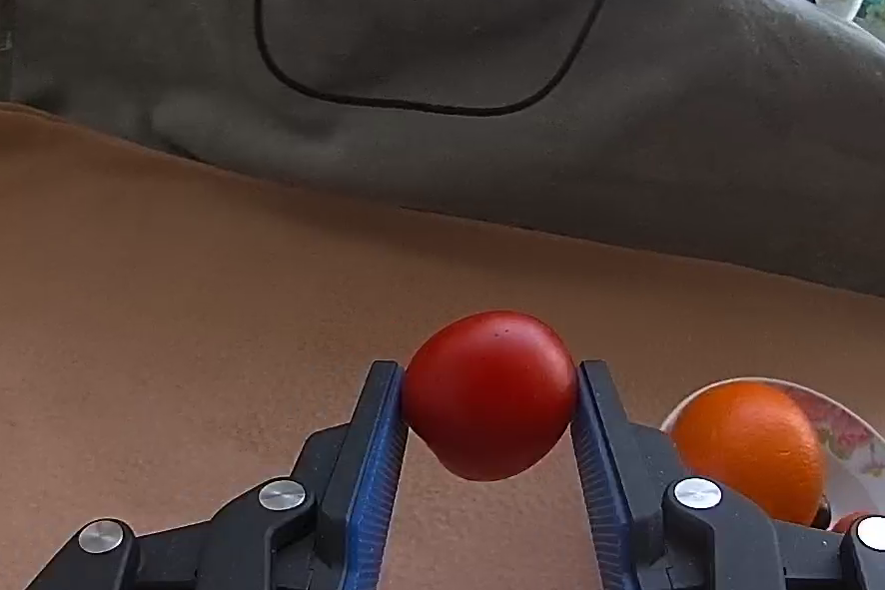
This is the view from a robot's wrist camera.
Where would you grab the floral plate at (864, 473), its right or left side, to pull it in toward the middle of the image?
left
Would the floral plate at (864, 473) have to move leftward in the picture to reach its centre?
yes
